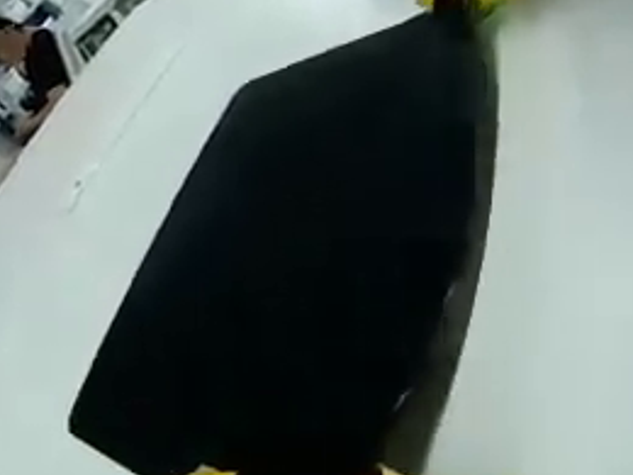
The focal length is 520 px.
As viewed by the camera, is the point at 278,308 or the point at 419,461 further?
the point at 278,308

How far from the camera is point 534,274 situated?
0.141 metres

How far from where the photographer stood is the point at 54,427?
247mm

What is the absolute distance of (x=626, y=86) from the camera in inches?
6.06

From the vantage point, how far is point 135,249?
0.307m

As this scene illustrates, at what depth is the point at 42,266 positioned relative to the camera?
0.411 metres

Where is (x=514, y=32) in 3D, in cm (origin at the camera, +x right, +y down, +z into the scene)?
(9.2, -9.3, 20.9)

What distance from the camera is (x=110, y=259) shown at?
1.057 feet

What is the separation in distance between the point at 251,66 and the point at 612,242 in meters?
0.302

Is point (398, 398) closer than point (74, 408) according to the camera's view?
Yes

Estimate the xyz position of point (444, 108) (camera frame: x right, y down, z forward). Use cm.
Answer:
(5.3, -5.3, 20.2)

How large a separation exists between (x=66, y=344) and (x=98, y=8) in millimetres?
3671

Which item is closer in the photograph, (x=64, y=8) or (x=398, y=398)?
(x=398, y=398)

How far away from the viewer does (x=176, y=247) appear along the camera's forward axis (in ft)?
0.887

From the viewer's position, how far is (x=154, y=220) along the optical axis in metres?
0.313

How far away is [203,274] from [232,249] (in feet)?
0.061

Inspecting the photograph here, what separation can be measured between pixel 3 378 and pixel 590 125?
406 millimetres

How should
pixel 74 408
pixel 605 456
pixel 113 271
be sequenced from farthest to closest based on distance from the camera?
pixel 113 271 → pixel 74 408 → pixel 605 456

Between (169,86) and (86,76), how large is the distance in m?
0.603

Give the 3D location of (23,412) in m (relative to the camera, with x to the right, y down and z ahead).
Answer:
(-0.191, 0.116, 0.281)

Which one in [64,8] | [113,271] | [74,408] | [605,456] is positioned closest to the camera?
[605,456]

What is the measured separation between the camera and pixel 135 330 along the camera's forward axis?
249mm

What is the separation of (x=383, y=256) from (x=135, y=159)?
0.298 metres
